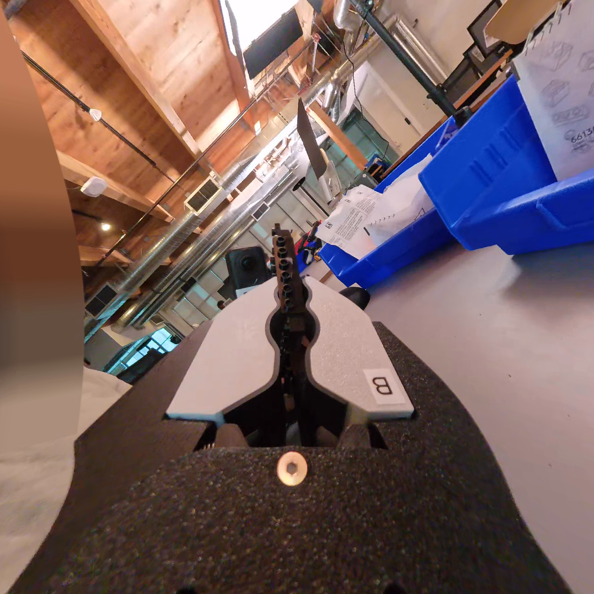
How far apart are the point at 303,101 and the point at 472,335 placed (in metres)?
5.681

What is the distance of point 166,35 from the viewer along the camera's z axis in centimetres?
265.9

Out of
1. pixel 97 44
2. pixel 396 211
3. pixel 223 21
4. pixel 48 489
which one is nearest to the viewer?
pixel 48 489

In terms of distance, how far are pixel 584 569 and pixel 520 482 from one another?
0.088 ft

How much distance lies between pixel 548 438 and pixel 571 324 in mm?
66

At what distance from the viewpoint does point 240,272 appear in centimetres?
28.5

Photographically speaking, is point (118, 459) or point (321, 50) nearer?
point (118, 459)

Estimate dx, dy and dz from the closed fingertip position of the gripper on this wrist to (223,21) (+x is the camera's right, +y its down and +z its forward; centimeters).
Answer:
(-19.4, -72.9, 52.3)

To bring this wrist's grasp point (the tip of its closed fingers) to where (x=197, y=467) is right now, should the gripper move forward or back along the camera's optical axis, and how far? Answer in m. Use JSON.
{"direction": "back", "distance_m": 0.094}

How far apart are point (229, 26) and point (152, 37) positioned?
9.874 feet

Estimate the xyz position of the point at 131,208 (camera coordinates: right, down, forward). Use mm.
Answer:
(-2782, -1483, 4184)

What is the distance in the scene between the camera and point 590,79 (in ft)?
0.570

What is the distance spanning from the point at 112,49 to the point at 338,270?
3.123m

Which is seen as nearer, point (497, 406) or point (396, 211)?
point (497, 406)

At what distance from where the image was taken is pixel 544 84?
0.641ft

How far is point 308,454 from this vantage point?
52 mm

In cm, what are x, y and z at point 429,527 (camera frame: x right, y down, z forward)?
(2.3, 4.0, 4.3)

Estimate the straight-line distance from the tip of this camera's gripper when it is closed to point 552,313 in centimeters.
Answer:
15.1

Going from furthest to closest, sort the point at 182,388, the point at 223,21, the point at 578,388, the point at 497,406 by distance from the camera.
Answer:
the point at 223,21 → the point at 497,406 → the point at 578,388 → the point at 182,388

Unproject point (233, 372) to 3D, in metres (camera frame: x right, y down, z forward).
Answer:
(-0.019, 0.022, 0.074)

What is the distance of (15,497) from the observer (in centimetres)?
16.3

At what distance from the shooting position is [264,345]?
8.4 centimetres

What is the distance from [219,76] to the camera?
11.811 feet

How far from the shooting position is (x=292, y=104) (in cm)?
457.7

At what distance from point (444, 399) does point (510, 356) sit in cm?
11.3

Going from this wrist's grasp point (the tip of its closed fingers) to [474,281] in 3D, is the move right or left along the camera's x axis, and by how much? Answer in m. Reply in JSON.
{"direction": "right", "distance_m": 0.159}
